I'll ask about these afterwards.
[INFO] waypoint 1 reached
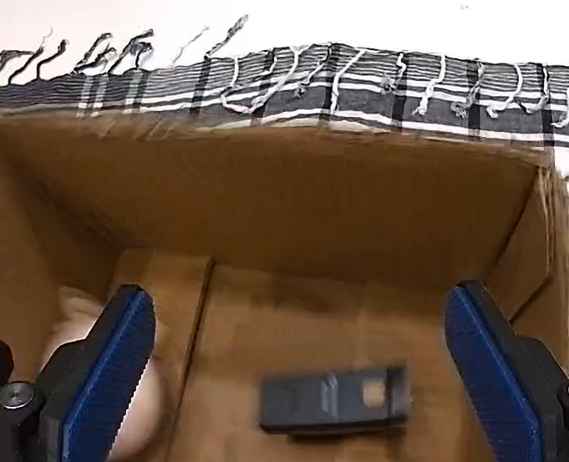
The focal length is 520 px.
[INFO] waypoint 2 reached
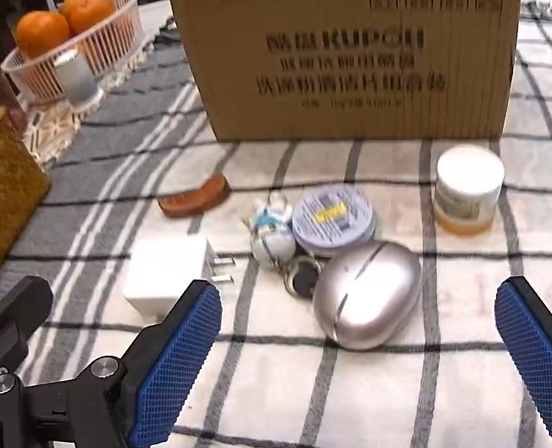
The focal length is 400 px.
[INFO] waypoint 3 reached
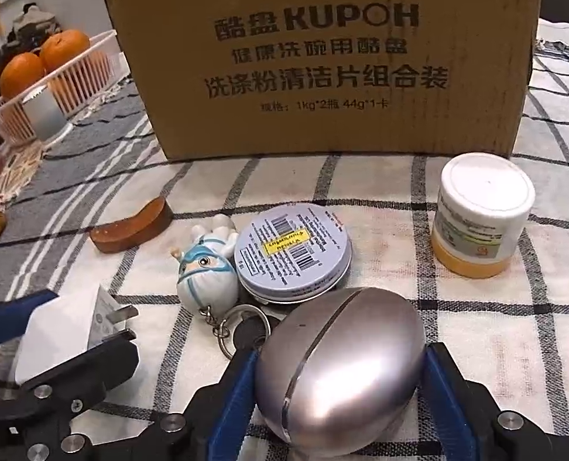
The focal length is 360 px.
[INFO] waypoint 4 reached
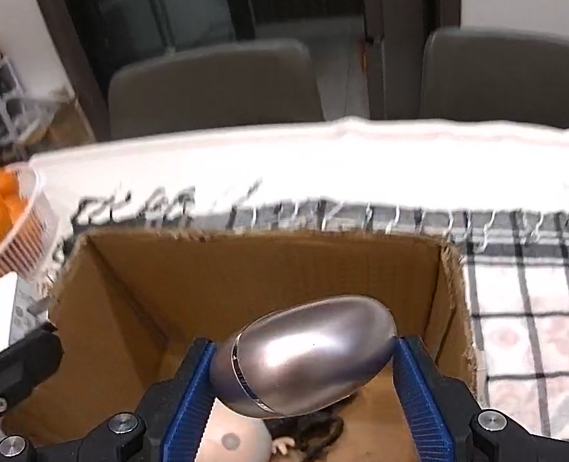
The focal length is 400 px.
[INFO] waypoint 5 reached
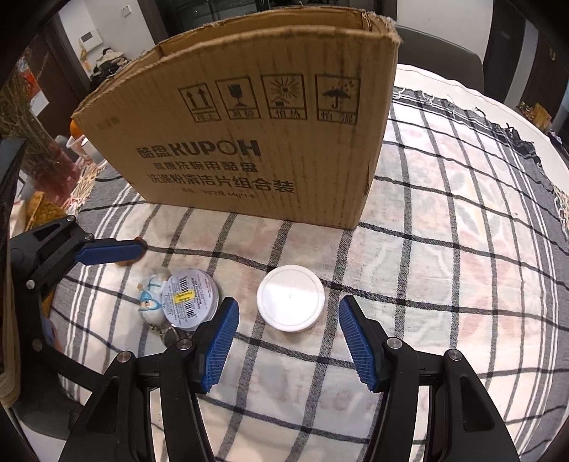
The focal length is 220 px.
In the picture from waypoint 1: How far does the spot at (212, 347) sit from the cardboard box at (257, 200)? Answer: About 11.4 centimeters, straight-line.
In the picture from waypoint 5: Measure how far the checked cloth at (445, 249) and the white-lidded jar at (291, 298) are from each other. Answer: My estimate is 14.5 centimeters.
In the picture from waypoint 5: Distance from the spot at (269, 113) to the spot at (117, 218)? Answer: Around 25.9 centimeters.
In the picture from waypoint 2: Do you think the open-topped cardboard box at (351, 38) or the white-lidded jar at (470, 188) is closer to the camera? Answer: The white-lidded jar is in front.
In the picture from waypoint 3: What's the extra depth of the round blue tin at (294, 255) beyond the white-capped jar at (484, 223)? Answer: By about 2.8 centimeters.
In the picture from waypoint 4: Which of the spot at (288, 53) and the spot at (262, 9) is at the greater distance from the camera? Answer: My answer is the spot at (262, 9).
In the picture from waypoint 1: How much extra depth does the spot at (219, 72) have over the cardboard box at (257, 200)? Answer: About 17.8 centimeters.
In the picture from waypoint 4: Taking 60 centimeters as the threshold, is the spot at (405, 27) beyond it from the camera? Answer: Yes
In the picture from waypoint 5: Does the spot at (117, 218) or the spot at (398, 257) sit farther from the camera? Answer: It would be the spot at (117, 218).
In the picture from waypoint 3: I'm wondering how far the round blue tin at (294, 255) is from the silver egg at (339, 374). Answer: Roughly 6.2 centimeters in a straight line.
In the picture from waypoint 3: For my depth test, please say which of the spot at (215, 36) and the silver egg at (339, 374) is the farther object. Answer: The spot at (215, 36) is more distant.
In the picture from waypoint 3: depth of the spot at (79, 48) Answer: The camera is 39.1 centimeters from the spot at (79, 48).
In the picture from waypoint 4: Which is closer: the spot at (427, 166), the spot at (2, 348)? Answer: Going with the spot at (2, 348).
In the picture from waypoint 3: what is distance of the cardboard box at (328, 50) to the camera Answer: Approximately 16.4 centimeters.
